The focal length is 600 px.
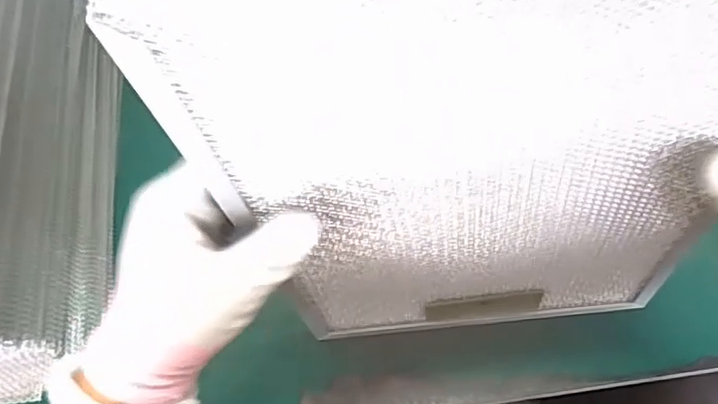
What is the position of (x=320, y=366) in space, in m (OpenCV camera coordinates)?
(-0.034, 0.161, 0.592)

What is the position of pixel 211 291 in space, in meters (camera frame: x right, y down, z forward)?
(-0.065, 0.041, 0.282)

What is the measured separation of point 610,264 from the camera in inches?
15.13

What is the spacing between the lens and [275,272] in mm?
275

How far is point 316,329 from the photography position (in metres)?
0.47

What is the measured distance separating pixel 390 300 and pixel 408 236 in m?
0.11

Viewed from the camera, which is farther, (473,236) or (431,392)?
(431,392)

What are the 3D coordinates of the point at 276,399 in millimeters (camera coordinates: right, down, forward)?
(-77, 194, 602)

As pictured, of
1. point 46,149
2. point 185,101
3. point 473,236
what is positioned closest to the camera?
point 185,101

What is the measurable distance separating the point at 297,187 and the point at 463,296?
0.598ft

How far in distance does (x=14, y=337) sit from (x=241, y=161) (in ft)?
0.84

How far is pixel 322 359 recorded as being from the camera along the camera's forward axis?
593 mm

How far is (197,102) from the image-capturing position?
224 mm

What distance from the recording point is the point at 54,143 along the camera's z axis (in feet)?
1.60

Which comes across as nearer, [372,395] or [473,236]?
[473,236]

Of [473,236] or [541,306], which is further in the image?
[541,306]

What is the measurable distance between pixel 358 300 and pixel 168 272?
164 mm

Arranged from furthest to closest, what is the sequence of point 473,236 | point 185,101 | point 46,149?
point 46,149
point 473,236
point 185,101

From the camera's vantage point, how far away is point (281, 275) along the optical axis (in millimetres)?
275

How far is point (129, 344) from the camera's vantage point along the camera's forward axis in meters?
0.29

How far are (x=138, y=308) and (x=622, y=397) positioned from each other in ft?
1.51

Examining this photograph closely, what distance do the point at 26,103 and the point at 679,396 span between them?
61.4 centimetres

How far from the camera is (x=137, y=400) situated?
0.970ft
